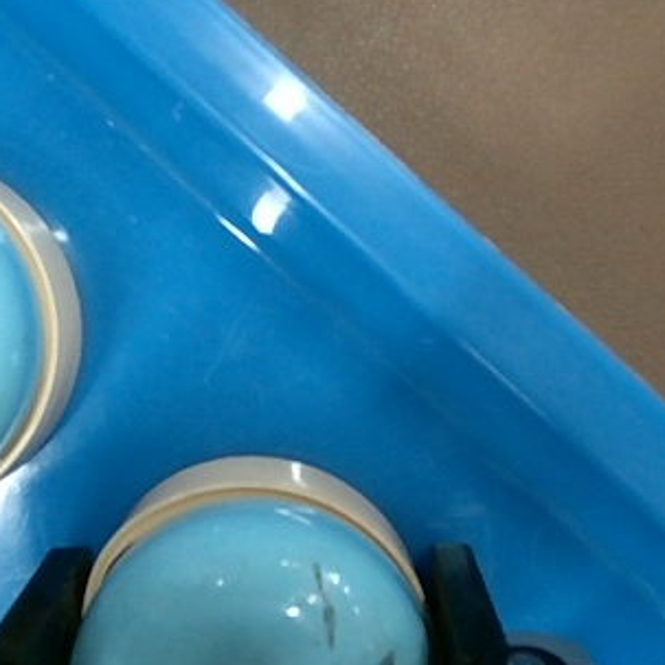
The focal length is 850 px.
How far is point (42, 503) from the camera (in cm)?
15.8
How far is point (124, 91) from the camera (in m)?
0.145
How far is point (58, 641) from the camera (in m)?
0.133
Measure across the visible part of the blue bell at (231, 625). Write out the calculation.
Real size ≈ 5.4 cm
Edges: (82, 625), (431, 625)
Size in pixels = 431 - 82 = 349 px
